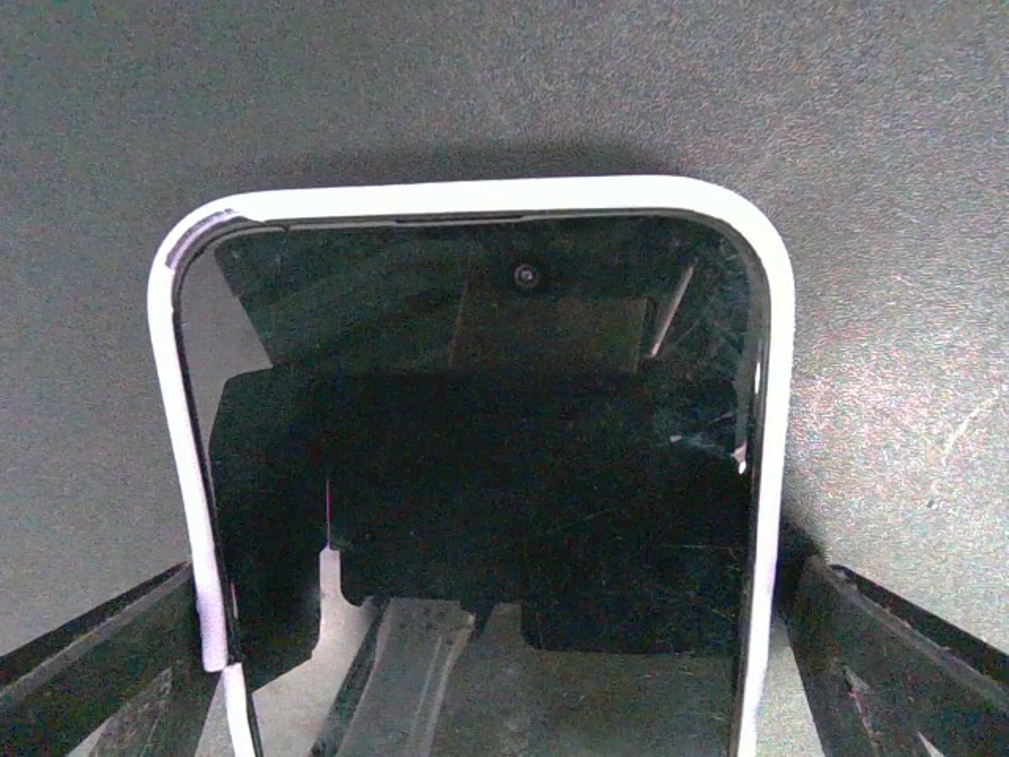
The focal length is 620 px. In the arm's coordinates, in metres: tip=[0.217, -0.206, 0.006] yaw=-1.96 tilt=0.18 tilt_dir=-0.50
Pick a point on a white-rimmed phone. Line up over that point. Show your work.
White-rimmed phone: pixel (473, 458)
Where the gripper would land: (509, 597)
Gap right in the picture ≈ -0.005 m
Gap up in the picture ≈ 0.026 m
Picture right, in the arm's axes = (cos(yaw), sin(yaw)) = (cos(-1.96), sin(-1.96)) = (-0.379, -0.925)
Picture up, in the arm's axes = (-sin(yaw), cos(yaw)) = (0.925, -0.379)
Move = gap right · picture right + gap up · picture up = -0.005 · (-0.379, -0.925) + 0.026 · (0.925, -0.379) = (0.026, -0.005) m
Goal = tip + move = (0.217, -0.206) + (0.026, -0.005) = (0.243, -0.211) m
Length of the move = √(0.026² + (-0.005)²) = 0.026 m
Lined up already (within 0.02 m)? 0.026 ≥ 0.02, so no
